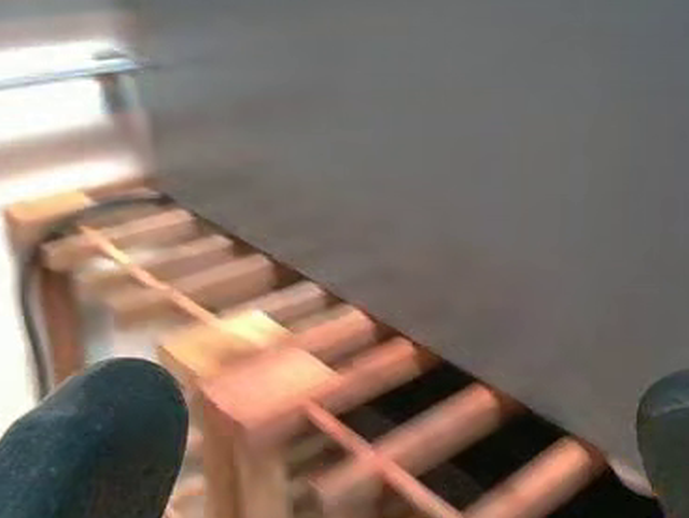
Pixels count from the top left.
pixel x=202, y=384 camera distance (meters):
0.322
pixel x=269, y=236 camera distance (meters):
0.430
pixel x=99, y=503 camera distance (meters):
0.071
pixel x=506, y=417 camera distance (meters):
0.320
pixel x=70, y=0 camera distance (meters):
0.465
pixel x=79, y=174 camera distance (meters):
0.510
